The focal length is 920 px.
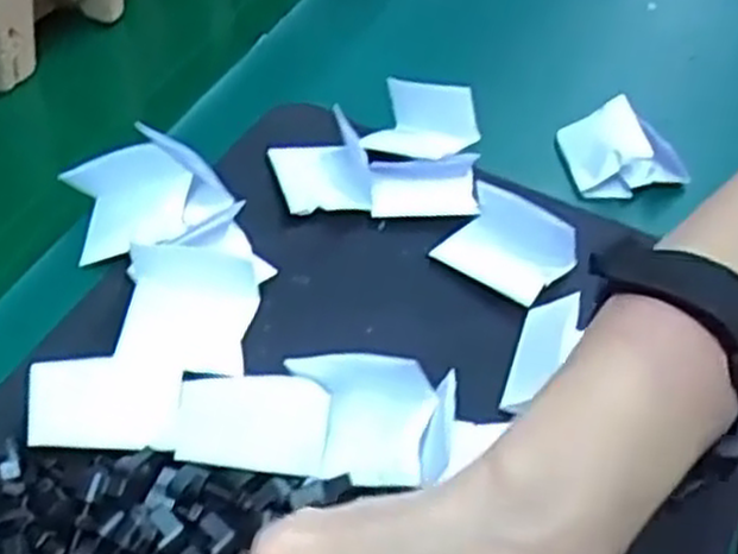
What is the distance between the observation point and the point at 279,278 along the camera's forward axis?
449mm

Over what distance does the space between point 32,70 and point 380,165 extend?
0.766ft

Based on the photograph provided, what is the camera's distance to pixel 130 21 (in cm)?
67.9

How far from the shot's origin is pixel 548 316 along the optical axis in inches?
17.60

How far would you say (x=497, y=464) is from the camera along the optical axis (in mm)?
271

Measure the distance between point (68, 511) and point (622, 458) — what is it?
0.664ft

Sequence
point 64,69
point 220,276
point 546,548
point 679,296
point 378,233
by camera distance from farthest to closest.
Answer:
1. point 64,69
2. point 378,233
3. point 220,276
4. point 679,296
5. point 546,548

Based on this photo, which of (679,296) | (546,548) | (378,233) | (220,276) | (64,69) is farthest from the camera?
(64,69)

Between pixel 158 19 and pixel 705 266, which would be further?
pixel 158 19

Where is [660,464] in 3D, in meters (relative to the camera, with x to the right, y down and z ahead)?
(0.086, 0.055, 0.278)

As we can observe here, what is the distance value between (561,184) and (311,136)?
0.482 ft

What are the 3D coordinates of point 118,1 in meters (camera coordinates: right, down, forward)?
(-0.169, -0.185, 0.610)

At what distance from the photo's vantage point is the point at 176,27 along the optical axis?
0.709m

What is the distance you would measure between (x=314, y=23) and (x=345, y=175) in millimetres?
185

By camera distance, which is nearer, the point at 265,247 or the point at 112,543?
the point at 112,543

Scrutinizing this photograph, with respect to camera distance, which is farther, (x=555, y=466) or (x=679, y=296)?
(x=679, y=296)

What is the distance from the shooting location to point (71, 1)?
0.606 meters

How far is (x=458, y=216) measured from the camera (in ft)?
1.625

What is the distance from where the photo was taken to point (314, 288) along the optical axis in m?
0.453

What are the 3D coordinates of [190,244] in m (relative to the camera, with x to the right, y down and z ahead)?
(-0.087, -0.016, 0.446)

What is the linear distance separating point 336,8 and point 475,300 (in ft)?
0.945

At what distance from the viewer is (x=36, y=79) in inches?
22.58

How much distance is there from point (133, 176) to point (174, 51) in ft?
0.922
